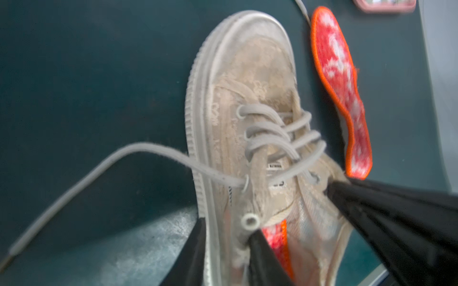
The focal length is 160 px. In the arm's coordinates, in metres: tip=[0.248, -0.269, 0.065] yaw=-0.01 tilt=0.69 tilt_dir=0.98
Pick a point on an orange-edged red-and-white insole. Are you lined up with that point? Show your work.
Orange-edged red-and-white insole: pixel (336, 69)
Where the gripper would land if lowered straight down: (214, 216)
Offset right in the image ≈ 0.180 m
Offset up in the image ≈ 0.149 m
Image right, in the arm's axes = (cos(yaw), sin(yaw)) = (cos(-0.01), sin(-0.01)) = (1.000, -0.010)
Image up, in the arm's axes = (-sin(yaw), cos(yaw)) = (0.010, 1.000)
Move = offset right · image right + offset up · image up = 0.180 · (1.000, -0.010) + 0.149 · (0.010, 1.000) = (0.181, 0.147) m
Target = tip + move = (0.248, -0.269) + (0.181, 0.147) = (0.429, -0.122) m
Distance to move = √(0.181² + 0.147²) = 0.233 m
Lined up (within 0.02 m)? 0.233 ≥ 0.02, so no
